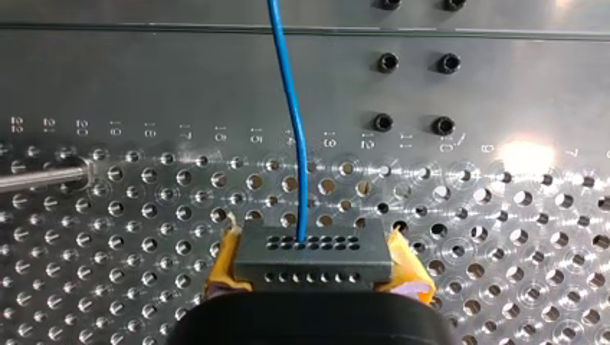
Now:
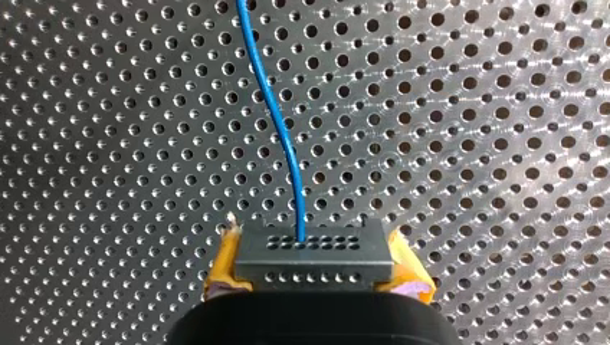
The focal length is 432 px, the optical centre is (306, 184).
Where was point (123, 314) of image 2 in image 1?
out of view
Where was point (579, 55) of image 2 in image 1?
out of view
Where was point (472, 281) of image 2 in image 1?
out of view
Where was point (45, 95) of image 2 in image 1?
out of view
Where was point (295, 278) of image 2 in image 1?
moved
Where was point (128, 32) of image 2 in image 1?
out of view
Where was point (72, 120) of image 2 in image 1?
out of view
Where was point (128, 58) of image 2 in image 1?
out of view
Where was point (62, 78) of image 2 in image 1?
out of view
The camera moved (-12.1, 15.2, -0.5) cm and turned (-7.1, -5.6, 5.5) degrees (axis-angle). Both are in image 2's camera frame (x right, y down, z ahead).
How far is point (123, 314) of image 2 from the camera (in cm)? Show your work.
Same point in image 1: out of view, so can't triangulate
Depth by eye ≈ 38.2 cm
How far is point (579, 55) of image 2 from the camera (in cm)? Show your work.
Same point in image 1: out of view, so can't triangulate
Depth by eye ≈ 26.1 cm
